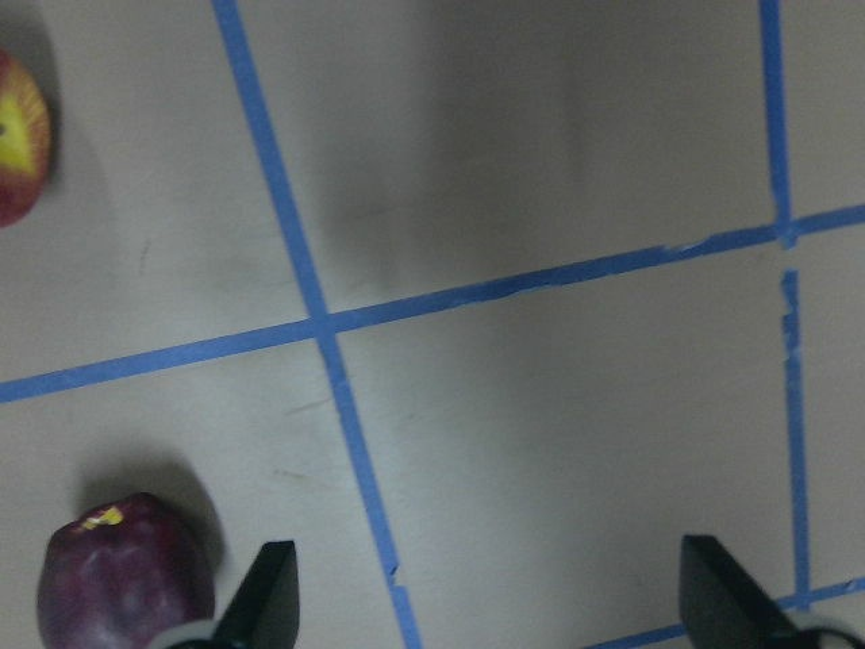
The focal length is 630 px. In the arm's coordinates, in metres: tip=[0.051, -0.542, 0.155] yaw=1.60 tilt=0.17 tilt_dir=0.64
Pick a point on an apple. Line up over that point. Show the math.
Apple: at (25, 127)
Spot straight below the gripper: (430, 361)
Offset right in the picture ≈ -0.159 m
Offset up in the picture ≈ 0.115 m
Picture right, in the arm's axes = (cos(yaw), sin(yaw)) = (cos(1.60), sin(1.60)) = (-0.029, 1.000)
Picture up, in the arm's axes = (-sin(yaw), cos(yaw)) = (-1.000, -0.029)
Move = offset right * picture right + offset up * picture up = -0.159 * (-0.029, 1.000) + 0.115 * (-1.000, -0.029) = (-0.110, -0.162) m
Goal = tip + move = (0.051, -0.542) + (-0.110, -0.162) = (-0.059, -0.704) m
Length of the move = sqrt((-0.110)^2 + (-0.162)^2) = 0.196 m
Lined up before moving (within 0.02 m)? 0.196 >= 0.02, so no
